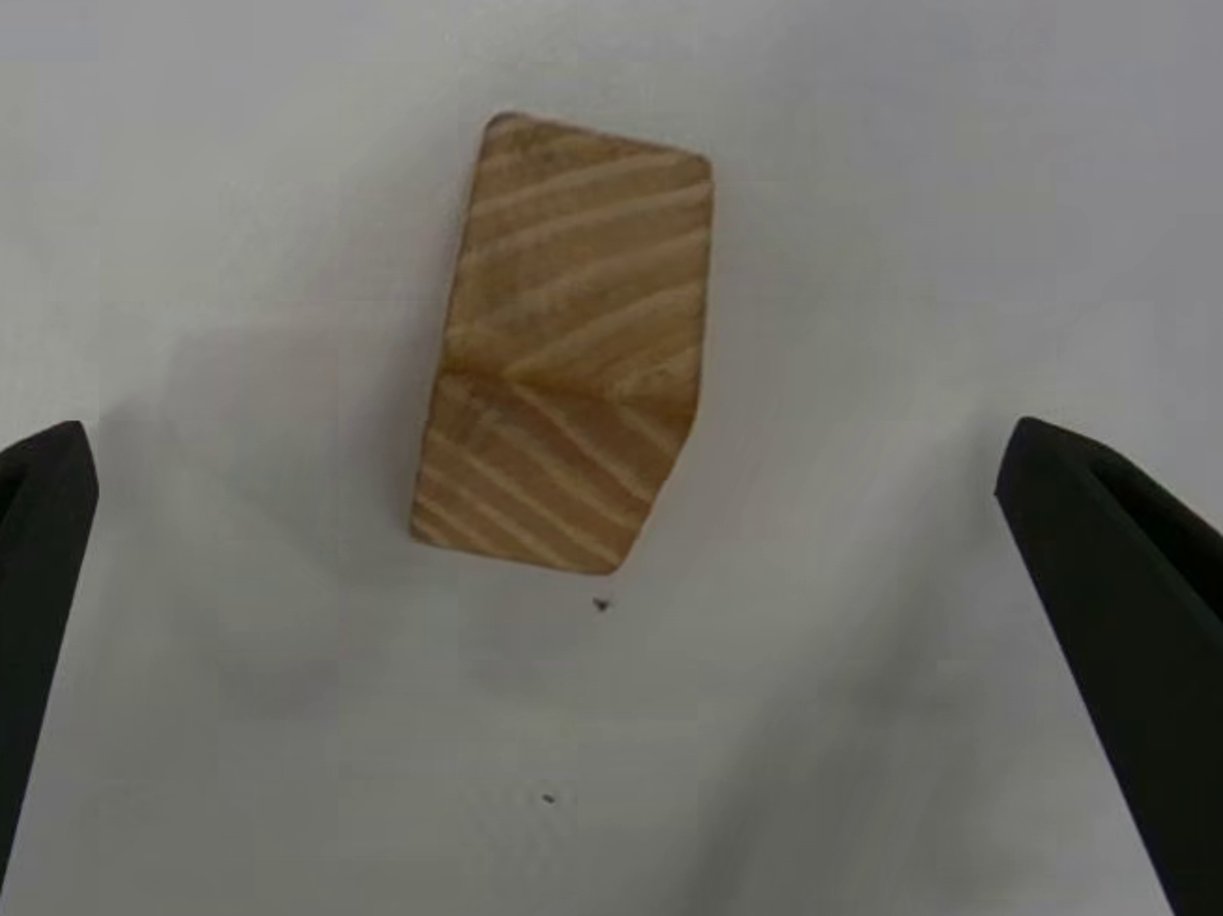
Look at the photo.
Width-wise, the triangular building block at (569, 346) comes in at 1.0 inches.
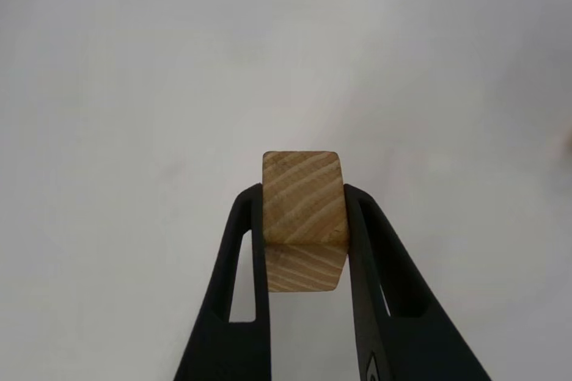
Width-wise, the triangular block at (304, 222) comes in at 1.0 inches.
